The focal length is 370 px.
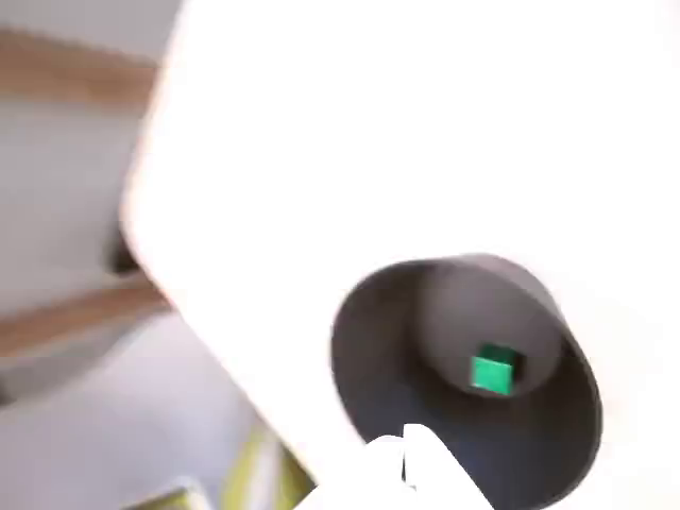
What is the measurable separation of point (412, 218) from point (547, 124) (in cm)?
8.7

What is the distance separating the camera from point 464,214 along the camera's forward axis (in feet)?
0.755

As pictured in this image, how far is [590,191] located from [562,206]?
0.046 ft

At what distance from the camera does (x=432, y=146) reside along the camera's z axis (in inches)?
9.10

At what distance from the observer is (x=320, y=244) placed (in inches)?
11.50

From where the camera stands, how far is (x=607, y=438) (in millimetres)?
222

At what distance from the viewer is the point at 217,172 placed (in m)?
0.337

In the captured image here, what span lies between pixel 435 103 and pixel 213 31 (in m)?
0.198

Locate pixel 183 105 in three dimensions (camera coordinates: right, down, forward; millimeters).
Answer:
(-117, -160, 341)

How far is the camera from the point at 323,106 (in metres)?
0.266

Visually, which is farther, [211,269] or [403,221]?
[211,269]

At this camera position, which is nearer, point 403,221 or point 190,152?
point 403,221

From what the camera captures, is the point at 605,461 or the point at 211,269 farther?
the point at 211,269

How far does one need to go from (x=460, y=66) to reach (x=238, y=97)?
17.4 cm

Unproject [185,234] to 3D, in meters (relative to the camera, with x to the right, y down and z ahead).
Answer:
(-0.129, -0.046, 0.380)

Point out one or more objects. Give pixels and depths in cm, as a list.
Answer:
- cube [493, 371]: 22.8 cm
- pot [372, 351]: 24.6 cm

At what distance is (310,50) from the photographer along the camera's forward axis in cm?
26.1

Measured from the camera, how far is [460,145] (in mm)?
223
